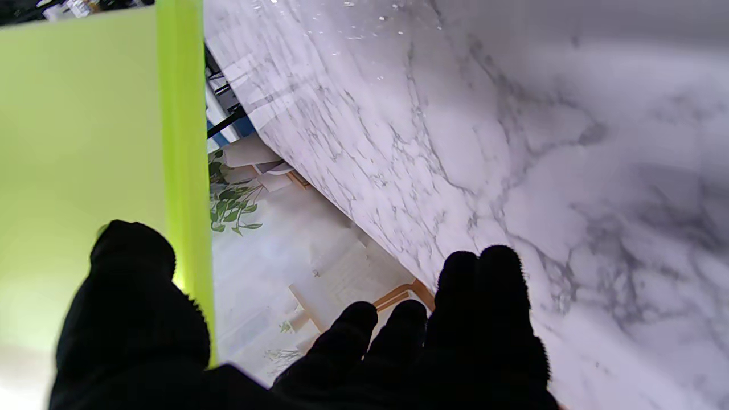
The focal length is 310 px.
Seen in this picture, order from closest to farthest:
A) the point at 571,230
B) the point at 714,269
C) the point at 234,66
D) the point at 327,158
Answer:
the point at 714,269 < the point at 571,230 < the point at 327,158 < the point at 234,66

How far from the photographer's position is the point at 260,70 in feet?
1.691

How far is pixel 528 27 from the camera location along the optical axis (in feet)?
0.449

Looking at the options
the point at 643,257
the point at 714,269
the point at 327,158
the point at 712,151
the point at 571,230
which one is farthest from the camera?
the point at 327,158

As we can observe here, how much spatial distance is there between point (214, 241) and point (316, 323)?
0.309m

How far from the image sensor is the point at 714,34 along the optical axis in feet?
0.304

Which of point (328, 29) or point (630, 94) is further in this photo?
point (328, 29)

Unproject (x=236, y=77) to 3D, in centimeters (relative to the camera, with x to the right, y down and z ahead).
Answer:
(-27.1, -31.4, 69.2)

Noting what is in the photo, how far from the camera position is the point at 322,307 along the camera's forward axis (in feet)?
2.051

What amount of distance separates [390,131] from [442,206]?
8.6cm

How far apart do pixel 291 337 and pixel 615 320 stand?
0.524m

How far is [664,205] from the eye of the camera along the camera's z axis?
0.443 ft

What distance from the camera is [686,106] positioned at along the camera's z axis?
109mm

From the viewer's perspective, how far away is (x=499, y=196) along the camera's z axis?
222mm

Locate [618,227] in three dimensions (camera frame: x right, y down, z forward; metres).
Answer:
(0.135, 0.005, 0.160)

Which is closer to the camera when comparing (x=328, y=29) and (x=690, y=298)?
(x=690, y=298)

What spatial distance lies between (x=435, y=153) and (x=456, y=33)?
98 millimetres

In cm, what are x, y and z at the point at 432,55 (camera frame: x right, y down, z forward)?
(4.6, -10.1, 19.2)

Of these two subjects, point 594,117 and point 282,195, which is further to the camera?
point 282,195

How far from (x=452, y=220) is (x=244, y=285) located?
1.700ft

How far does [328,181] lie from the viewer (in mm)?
595

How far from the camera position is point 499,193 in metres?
0.220

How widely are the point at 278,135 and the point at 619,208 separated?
66.2 cm
